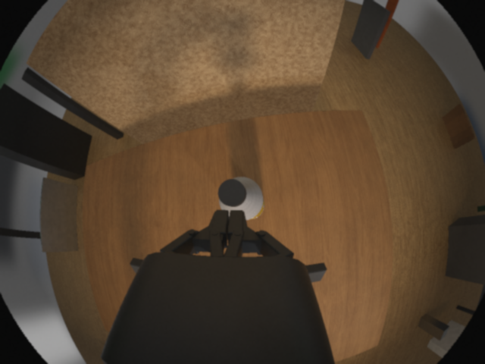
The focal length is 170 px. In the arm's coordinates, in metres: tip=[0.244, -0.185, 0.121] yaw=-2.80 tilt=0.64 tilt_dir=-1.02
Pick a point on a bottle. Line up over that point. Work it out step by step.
Bottle: at (237, 194)
Where the gripper would land, going straight down: (245, 217)
Offset right in the picture ~ -0.002 m
Offset up in the picture ~ 0.025 m
Picture right, in the arm's axes = (cos(yaw), sin(yaw)) = (cos(-2.80), sin(-2.80)) = (-0.942, -0.335)
Picture up, in the arm's axes = (-sin(yaw), cos(yaw)) = (0.335, -0.942)
Move = offset right * picture right + offset up * picture up = -0.002 * (-0.942, -0.335) + 0.025 * (0.335, -0.942) = (0.010, -0.023) m
Goal = tip + move = (0.244, -0.185) + (0.010, -0.023) = (0.254, -0.208) m
Distance to move = sqrt(0.010**2 + (-0.023)**2) = 0.025 m
Lined up before the move (within 0.02 m)? 0.025 >= 0.02, so no
